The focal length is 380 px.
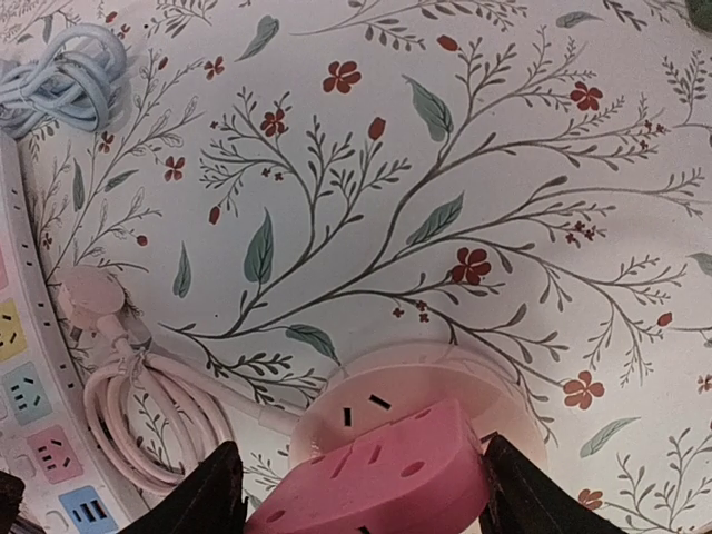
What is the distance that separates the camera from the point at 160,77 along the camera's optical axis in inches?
6.73

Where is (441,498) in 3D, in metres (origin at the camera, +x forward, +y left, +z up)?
(0.068, -0.017, -0.049)

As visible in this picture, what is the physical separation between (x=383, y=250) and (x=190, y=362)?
0.368 feet

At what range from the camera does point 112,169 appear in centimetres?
18.1

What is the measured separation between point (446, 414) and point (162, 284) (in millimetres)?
149

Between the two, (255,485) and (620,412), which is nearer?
(620,412)

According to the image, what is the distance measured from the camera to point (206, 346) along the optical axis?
0.17 m

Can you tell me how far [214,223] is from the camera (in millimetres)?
167

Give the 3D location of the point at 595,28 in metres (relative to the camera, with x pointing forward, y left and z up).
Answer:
(0.122, -0.105, 0.105)

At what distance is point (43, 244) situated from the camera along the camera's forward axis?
7.93 inches

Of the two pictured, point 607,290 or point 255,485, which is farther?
point 255,485

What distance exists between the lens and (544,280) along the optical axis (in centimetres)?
13.7

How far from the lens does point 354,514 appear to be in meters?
0.07

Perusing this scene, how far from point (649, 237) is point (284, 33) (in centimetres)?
18.5

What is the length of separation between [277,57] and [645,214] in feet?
0.58

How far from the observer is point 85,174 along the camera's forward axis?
0.615 feet

